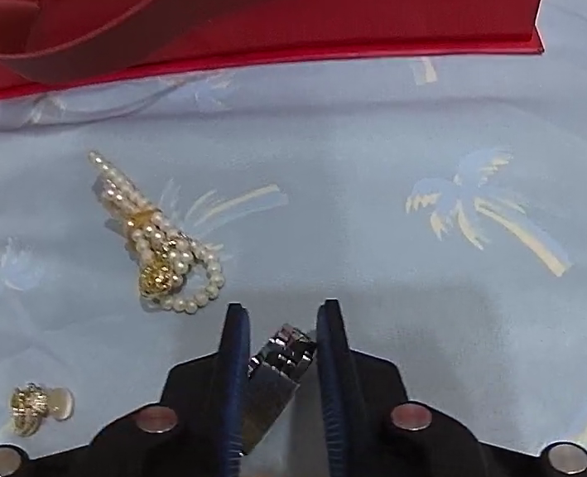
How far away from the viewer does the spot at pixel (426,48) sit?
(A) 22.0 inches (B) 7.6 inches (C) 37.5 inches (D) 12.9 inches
B
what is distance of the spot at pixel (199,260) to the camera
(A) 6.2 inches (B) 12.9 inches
A
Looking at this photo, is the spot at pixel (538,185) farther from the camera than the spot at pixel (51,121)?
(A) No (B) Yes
A
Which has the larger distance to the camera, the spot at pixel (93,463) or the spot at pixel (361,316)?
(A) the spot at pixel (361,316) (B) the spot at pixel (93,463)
A
